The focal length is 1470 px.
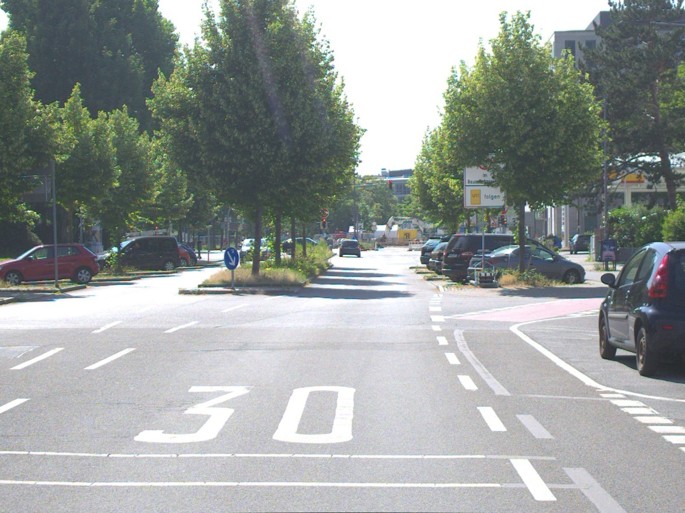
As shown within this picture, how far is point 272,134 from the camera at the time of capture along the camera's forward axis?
138ft

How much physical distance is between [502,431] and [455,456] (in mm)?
1310

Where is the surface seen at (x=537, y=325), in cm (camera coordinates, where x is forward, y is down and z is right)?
(2553, 119, 340)

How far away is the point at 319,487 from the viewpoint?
8956 mm

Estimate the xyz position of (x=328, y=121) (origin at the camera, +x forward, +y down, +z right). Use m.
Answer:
(42.43, -3.89, -0.41)

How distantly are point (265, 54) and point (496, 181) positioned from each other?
7.76 metres

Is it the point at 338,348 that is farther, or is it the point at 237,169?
the point at 237,169

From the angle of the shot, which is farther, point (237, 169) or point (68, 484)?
point (237, 169)

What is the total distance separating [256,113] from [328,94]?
126 inches

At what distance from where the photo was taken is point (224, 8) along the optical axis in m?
44.3

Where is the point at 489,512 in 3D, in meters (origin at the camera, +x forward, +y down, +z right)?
(8.13, 1.41, 0.81)

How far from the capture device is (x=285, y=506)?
27.2ft

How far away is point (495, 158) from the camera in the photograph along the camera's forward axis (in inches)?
1789

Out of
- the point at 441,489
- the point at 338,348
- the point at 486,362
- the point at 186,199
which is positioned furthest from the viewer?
the point at 186,199

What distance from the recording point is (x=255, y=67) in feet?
141

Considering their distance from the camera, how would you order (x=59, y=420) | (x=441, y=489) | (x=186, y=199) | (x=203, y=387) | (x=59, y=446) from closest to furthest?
(x=441, y=489)
(x=59, y=446)
(x=59, y=420)
(x=203, y=387)
(x=186, y=199)

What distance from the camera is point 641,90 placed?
2934 inches

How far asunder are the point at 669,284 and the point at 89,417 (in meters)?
6.69

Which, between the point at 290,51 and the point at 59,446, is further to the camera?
the point at 290,51

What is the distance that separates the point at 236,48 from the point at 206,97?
1756mm

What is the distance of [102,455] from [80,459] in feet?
0.55

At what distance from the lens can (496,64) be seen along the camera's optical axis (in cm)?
4260

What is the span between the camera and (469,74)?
4396cm
